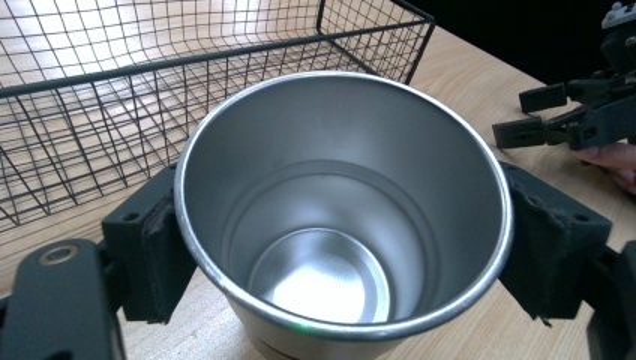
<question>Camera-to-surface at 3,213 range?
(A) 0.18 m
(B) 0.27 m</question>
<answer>A</answer>
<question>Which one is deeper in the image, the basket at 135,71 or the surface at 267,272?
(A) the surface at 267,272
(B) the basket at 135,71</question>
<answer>B</answer>
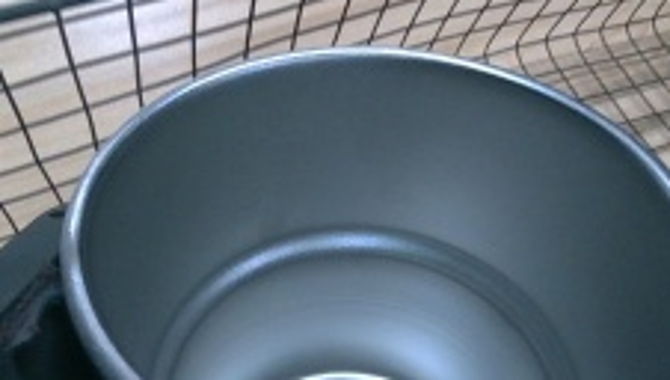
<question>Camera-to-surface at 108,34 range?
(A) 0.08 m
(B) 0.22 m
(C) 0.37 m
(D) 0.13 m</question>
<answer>B</answer>
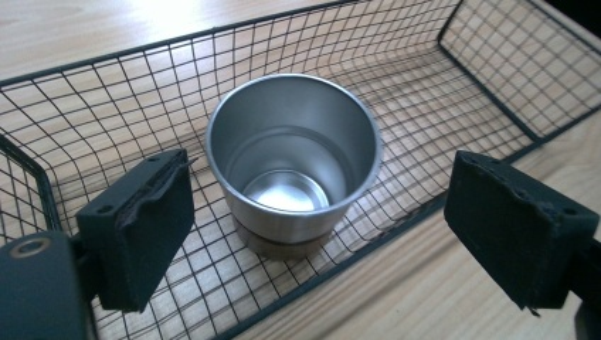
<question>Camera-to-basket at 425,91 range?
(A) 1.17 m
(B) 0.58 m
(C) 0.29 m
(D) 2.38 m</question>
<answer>C</answer>
